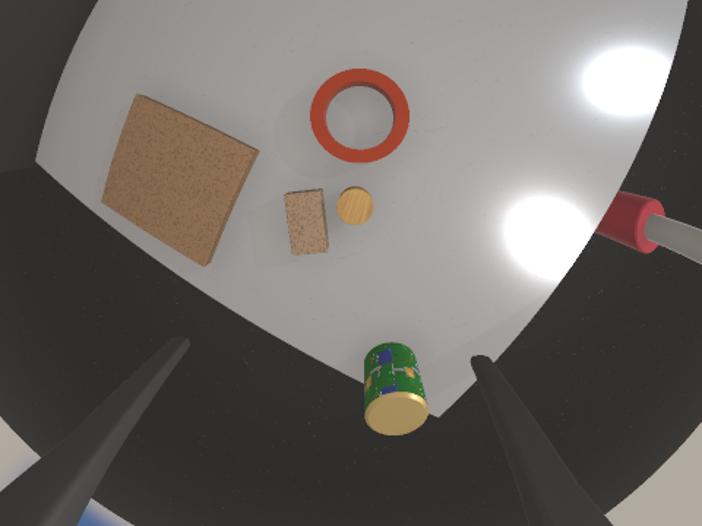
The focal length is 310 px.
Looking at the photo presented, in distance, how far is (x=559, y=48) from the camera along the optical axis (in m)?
0.283

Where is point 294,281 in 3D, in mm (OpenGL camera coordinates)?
(-71, -23, -393)

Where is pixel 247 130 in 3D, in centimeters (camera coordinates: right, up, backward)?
(-12.1, 15.6, -33.4)

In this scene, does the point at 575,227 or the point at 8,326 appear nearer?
the point at 575,227

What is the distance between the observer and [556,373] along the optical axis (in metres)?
1.211

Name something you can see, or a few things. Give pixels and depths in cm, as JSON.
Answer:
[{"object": "can", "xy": [394, 390], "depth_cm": 32.0}, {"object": "cylinder", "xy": [354, 205], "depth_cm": 32.6}, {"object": "box", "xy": [306, 221], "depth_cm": 34.0}]

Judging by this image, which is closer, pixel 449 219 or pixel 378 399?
pixel 378 399

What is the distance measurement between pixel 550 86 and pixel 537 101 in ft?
0.108

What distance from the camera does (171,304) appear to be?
112.8 centimetres

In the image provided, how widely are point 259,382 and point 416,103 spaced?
4.050 feet

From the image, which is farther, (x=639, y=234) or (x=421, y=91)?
(x=639, y=234)

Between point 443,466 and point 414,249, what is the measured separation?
1.600 metres

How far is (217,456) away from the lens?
1442 millimetres

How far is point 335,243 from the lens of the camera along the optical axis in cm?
37.6

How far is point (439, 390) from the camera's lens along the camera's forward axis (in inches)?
17.61

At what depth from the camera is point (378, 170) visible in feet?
1.140

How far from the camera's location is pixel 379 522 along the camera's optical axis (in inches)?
65.19

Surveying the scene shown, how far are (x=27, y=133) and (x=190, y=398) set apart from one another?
4.441 feet
